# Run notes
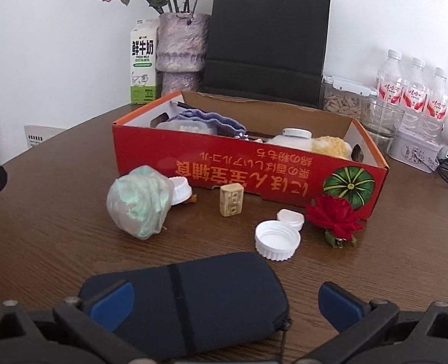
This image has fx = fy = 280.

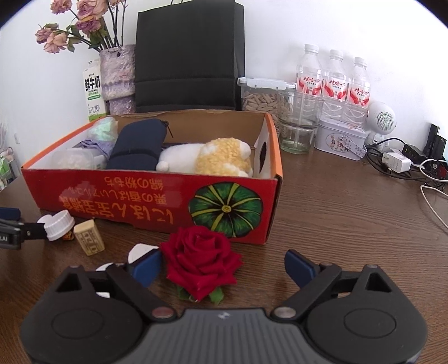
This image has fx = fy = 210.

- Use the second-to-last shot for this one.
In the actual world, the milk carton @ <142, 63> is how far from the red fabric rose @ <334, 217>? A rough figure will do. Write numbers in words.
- Sixty-three centimetres.
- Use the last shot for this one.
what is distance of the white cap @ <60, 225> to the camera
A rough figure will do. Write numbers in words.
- Seventeen centimetres.
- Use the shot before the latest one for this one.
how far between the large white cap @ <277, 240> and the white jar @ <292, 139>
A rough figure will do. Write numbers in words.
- Seventeen centimetres.
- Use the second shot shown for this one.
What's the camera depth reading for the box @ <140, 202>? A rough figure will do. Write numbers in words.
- Eighteen centimetres.
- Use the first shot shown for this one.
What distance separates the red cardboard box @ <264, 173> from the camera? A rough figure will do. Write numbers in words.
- Thirty-two centimetres.
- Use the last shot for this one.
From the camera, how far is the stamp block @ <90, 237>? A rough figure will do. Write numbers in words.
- Sixteen centimetres.
